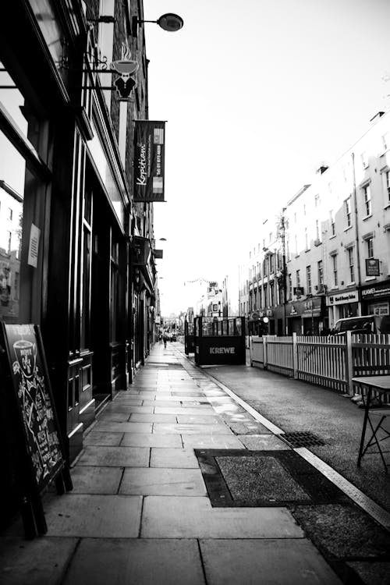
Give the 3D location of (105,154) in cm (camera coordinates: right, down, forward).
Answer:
(-155, -239, 692)

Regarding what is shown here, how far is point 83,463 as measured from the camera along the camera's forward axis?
165 inches

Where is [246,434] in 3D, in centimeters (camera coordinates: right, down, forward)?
(70, 195, 546)

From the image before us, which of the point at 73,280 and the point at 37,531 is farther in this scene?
the point at 73,280

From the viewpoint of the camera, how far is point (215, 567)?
2.35 m

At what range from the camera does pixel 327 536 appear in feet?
8.92

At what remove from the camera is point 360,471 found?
4004 millimetres

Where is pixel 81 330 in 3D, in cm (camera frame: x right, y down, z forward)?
(-143, 48, 502)

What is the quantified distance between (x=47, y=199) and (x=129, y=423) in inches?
138

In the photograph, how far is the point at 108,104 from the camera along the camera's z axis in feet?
23.5

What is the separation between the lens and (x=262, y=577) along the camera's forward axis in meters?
2.25

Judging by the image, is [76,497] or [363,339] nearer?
[76,497]

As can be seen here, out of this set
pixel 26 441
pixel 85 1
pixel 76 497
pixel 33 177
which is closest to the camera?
pixel 26 441

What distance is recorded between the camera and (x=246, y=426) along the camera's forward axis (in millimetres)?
5973

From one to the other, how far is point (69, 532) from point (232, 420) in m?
4.01

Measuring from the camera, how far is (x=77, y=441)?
14.4ft

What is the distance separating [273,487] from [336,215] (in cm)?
2731

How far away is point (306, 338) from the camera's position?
11406mm

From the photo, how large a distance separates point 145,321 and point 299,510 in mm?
20135

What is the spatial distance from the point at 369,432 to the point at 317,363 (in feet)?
16.8

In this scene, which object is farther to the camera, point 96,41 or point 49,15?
point 96,41

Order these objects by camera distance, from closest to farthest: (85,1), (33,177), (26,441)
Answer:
(26,441) < (33,177) < (85,1)

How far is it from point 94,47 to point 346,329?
14.0 meters
